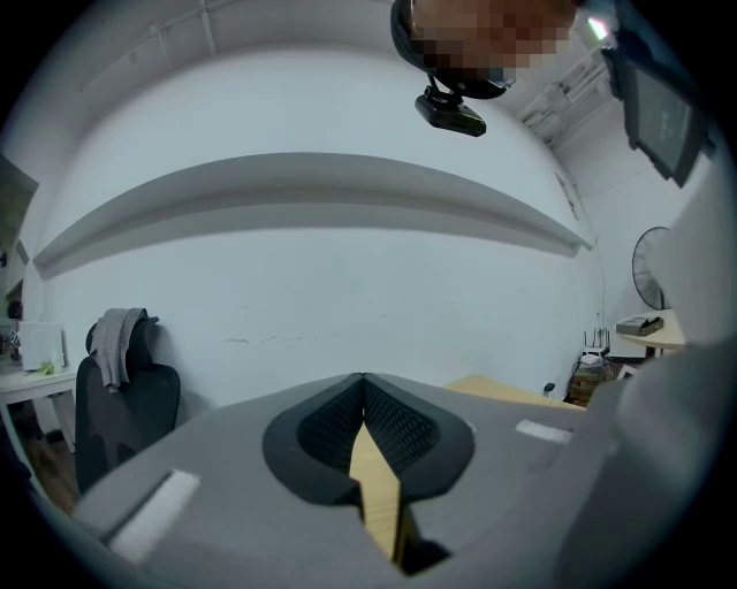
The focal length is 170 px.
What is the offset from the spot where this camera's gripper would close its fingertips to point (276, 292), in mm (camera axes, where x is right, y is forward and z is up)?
(-286, 389, 53)

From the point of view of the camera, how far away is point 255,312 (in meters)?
0.474

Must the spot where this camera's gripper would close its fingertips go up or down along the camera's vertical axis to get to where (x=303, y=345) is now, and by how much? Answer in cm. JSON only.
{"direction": "down", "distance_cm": 10.7}

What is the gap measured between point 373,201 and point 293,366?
644 mm

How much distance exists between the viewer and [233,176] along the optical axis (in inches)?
16.52

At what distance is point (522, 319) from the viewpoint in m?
0.748

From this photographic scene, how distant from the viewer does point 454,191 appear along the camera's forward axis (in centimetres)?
61.9

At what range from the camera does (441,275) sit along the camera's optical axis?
2.122ft

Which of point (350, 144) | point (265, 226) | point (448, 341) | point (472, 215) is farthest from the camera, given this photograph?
point (472, 215)

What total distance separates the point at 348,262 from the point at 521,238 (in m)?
1.084

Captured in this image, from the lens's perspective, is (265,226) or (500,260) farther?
(500,260)

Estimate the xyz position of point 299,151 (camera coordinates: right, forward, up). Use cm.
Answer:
(-19.2, 39.5, 40.4)

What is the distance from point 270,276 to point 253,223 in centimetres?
20.5

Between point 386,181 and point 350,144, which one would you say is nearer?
point 350,144

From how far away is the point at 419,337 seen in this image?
585mm

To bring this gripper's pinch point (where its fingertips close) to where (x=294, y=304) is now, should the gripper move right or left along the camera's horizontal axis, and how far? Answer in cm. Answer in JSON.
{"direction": "left", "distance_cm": 23.2}

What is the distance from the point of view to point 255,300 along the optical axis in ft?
1.571

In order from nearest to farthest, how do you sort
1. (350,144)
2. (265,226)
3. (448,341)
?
(350,144), (265,226), (448,341)

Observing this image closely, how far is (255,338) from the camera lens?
0.462 metres

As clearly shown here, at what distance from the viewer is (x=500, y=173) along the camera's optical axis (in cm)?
62.7

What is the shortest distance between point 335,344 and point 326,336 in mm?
38

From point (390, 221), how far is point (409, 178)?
17.2 cm

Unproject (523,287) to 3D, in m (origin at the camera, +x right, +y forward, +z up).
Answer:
(0.876, 0.785, 0.032)

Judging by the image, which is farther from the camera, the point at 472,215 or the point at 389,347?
the point at 472,215

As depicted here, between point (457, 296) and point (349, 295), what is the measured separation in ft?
1.416

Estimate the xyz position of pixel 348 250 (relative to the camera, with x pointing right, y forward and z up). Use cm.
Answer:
(-6.5, 57.4, 14.4)

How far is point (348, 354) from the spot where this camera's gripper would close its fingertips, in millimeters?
439
